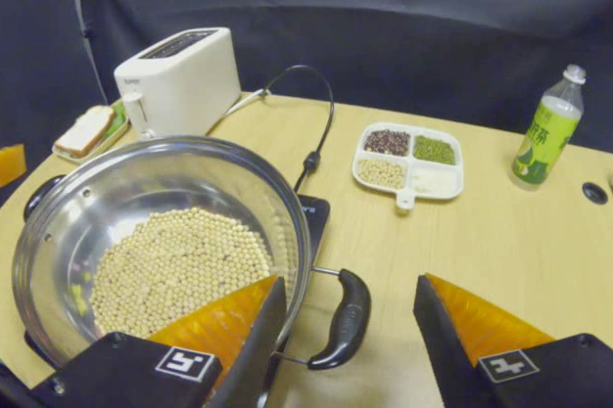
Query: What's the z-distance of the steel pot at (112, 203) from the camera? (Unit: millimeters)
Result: Roughly 262 millimeters
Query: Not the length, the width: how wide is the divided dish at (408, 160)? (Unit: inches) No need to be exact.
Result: Roughly 6 inches
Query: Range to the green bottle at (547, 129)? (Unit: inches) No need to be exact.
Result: Roughly 14 inches
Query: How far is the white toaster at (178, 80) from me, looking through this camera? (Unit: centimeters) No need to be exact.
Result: Roughly 38 centimeters
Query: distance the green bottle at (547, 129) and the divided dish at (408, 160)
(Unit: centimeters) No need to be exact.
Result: Roughly 21 centimeters
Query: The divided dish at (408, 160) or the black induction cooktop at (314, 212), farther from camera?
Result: The divided dish
